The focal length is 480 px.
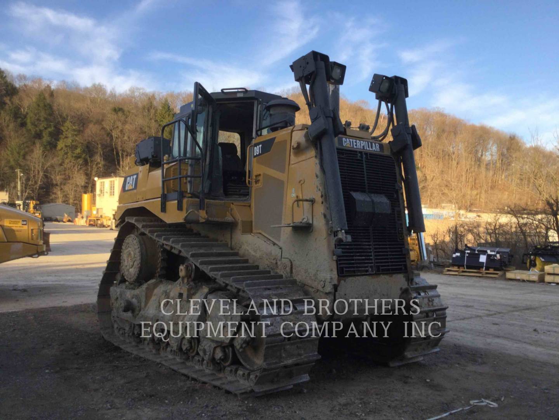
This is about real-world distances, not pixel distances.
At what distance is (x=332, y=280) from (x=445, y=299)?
814cm

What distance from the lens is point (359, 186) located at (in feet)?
17.7

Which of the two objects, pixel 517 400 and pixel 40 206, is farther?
pixel 40 206

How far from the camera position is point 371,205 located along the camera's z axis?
525cm

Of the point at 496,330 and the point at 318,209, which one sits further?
the point at 496,330

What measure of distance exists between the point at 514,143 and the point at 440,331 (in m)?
60.6

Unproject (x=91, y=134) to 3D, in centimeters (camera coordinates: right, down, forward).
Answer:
(-2567, -1033, 6562)

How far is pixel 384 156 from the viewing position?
5809 millimetres

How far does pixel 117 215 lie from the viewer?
26.6 ft

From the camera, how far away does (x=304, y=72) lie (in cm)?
517

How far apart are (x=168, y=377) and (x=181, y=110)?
3.64m

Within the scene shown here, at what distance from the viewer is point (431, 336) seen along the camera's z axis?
5.82 meters

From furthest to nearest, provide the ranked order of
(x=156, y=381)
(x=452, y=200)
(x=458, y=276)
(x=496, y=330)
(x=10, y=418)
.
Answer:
1. (x=452, y=200)
2. (x=458, y=276)
3. (x=496, y=330)
4. (x=156, y=381)
5. (x=10, y=418)

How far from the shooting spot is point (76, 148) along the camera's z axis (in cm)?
6319

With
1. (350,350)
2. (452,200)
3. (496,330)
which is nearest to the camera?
(350,350)

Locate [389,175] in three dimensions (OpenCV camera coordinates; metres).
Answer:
(1.32, -0.41, 5.77)

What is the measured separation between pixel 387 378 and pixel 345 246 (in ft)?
5.63

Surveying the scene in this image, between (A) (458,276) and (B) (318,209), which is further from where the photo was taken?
(A) (458,276)

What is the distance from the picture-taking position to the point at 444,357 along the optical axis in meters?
6.46

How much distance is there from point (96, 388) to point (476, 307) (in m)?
8.49

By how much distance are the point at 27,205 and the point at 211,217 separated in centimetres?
3736

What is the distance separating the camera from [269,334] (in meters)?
4.34

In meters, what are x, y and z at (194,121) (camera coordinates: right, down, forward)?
(-1.03, -1.08, 5.84)
